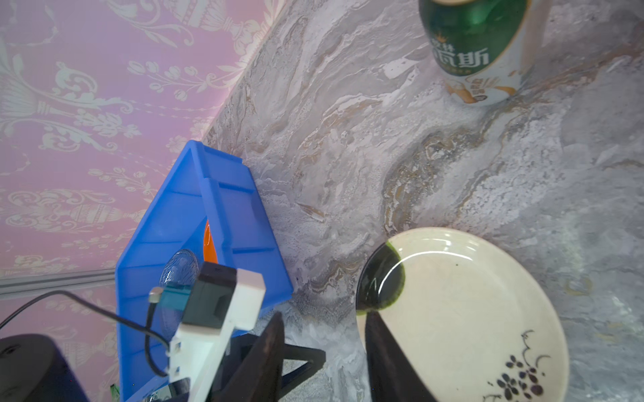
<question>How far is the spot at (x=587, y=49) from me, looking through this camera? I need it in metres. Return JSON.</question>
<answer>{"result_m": 0.164}</answer>
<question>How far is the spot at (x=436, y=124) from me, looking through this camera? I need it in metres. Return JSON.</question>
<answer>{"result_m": 0.221}</answer>
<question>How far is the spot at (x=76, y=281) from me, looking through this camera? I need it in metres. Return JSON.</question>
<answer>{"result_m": 0.717}</answer>
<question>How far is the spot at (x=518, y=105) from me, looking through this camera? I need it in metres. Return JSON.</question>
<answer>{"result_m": 0.185}</answer>
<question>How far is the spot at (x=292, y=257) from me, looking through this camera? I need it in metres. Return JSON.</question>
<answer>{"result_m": 0.312}</answer>
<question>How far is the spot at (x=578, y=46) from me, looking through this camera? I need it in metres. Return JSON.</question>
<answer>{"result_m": 0.167}</answer>
